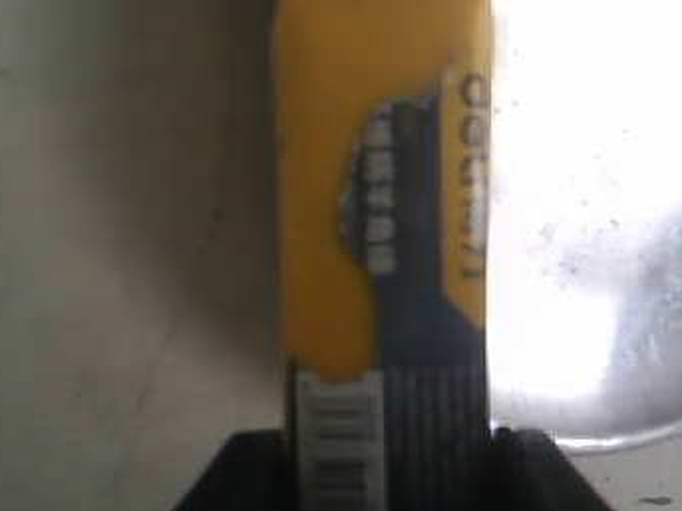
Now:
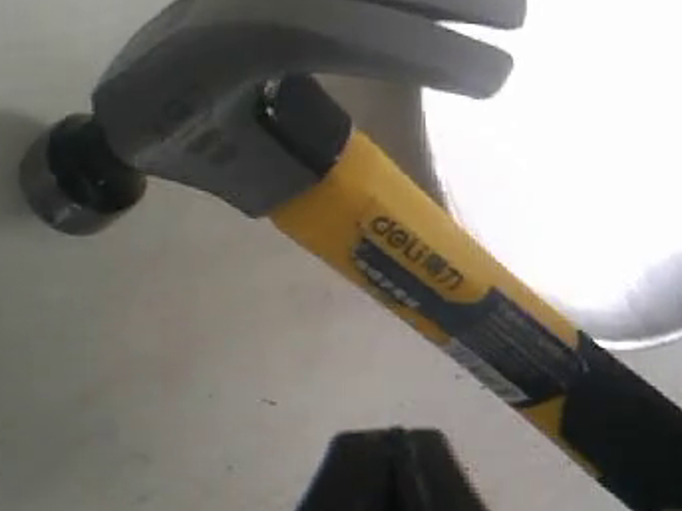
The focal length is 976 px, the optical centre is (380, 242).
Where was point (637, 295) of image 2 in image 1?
[639, 370]
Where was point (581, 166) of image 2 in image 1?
[577, 191]
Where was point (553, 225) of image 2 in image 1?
[525, 279]
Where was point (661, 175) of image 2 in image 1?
out of view
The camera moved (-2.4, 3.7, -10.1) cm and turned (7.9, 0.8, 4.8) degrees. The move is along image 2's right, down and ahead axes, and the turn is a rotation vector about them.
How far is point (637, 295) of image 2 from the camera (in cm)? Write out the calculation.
In image 1: (639, 370)
Lens distortion: small
Corrected for the turn = (639, 370) rotated by (-7.9, -0.8, -4.8) degrees = (647, 487)
Disparity in y = 487 - 295 = 192 px
Pixels from centre = 487 - 242 = 245 px
Depth = (focal length * move down - pixels from centre * move ahead) / disparity = (976 * 3.7 - 245 * (-10.1)) / 192 = (3611.2 - (-2474.5)) / 192 = 6085.7 / 192 = 31.7 cm
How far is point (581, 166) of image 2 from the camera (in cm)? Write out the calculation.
In image 1: (577, 191)
Lens distortion: small
Corrected for the turn = (577, 191) rotated by (-7.9, -0.8, -4.8) degrees = (564, 310)
Disparity in y = 310 - 166 = 144 px
Pixels from centre = 310 - 242 = 68 px
Depth = (focal length * move down - pixels from centre * move ahead) / disparity = (976 * 3.7 - 68 * (-10.1)) / 144 = (3611.2 - (-686.8)) / 144 = 4298 / 144 = 29.8 cm
